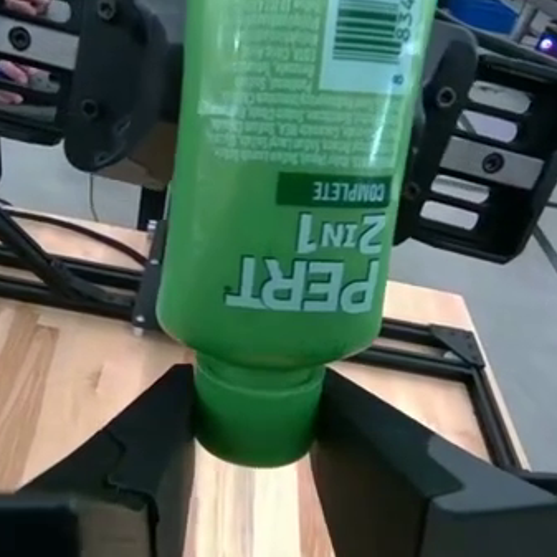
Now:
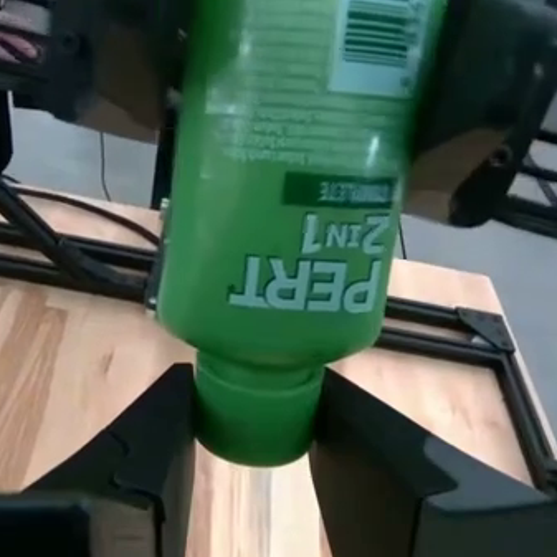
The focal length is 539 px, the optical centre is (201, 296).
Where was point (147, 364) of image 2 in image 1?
[136, 378]
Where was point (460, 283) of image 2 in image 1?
[434, 301]
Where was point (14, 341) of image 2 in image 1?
[6, 358]
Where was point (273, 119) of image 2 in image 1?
moved
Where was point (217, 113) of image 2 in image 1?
moved
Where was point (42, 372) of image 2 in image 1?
[33, 388]
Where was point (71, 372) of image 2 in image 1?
[62, 388]
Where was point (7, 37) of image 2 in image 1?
moved
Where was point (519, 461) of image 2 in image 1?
hidden
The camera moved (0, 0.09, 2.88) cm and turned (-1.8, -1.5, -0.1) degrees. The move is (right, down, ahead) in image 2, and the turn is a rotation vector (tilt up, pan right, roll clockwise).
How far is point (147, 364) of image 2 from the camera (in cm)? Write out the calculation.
Same point in image 1: (136, 378)
Lens distortion: small
With the camera's turn undone = (136, 378) rotated by (1.8, 1.5, 0.1) degrees = (150, 360)
Disparity in y = 360 - 364 = -4 px, too small to triangulate
Depth: about 57.3 cm
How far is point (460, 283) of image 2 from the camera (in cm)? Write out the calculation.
Same point in image 1: (434, 301)
Lens distortion: small
With the camera's turn undone = (434, 301) rotated by (1.8, 1.5, 0.1) degrees = (451, 284)
Disparity in x = 451 - 460 = -9 px, too small to triangulate
Depth: about 75.3 cm
